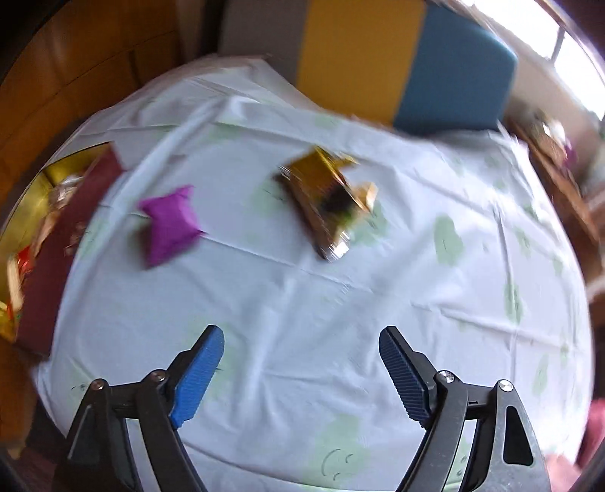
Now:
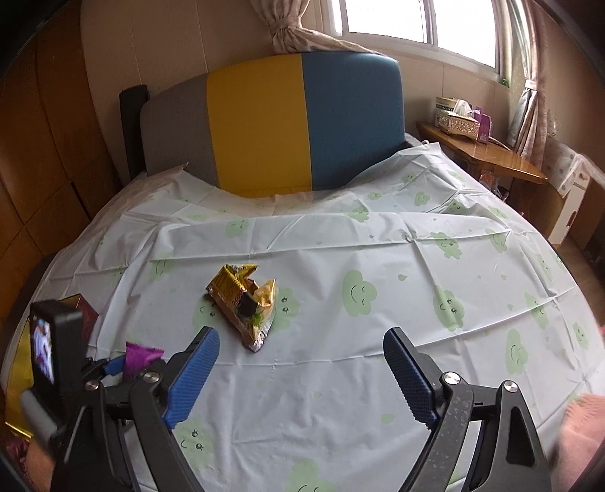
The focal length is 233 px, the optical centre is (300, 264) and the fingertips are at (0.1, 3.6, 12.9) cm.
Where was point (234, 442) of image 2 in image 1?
[266, 372]
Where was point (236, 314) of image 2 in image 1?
[316, 206]
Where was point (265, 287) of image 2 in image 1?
[361, 186]
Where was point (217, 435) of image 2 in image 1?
[246, 357]
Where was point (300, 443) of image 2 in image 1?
[350, 394]
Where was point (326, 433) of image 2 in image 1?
[382, 388]
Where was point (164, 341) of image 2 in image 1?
[206, 212]
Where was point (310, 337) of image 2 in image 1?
[393, 266]
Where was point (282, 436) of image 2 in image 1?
[331, 380]
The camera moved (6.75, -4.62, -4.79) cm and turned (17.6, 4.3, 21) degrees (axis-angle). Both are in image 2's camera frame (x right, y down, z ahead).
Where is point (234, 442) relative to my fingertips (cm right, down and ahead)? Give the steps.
Match in image 1: (266, 372)
Lens distortion: too large to triangulate
Depth by eye: about 17.1 cm
Right of the camera: about -6.5 cm
Down from the camera: about 17.3 cm
From the fingertips = (right, down, depth) - fingertips = (-6.5, 17.3, 17.1) - (0.1, 3.6, 12.9) = (-6.6, 13.7, 4.2) cm
Between the fingers? no
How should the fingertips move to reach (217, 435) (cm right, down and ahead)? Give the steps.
Match in image 1: (246, 357)
Lens distortion: too large to triangulate
Depth by eye: about 17.4 cm
Right of the camera: about -8.2 cm
Down from the camera: about 17.0 cm
From the fingertips = (right, down, depth) - fingertips = (-8.2, 17.0, 17.4) - (0.1, 3.6, 12.9) = (-8.3, 13.4, 4.5) cm
Between the fingers? no
